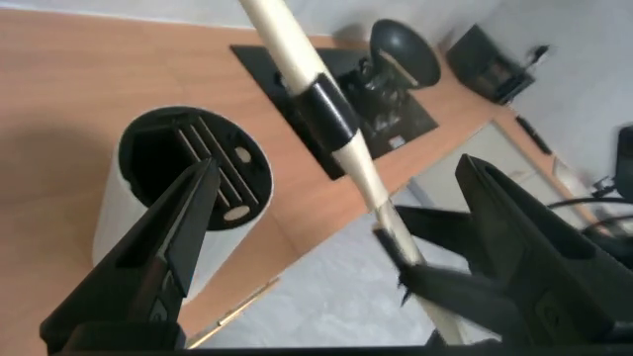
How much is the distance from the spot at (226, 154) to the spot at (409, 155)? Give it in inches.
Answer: roughly 27.9 inches
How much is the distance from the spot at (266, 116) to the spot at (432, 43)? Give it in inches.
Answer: roughly 49.0 inches
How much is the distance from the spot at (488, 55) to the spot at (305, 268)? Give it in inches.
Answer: roughly 53.2 inches
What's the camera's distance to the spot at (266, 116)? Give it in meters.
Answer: roughly 0.707 meters
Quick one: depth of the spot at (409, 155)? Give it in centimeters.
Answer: roughly 92.6 centimeters
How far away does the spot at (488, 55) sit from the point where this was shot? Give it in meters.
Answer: roughly 1.555 meters
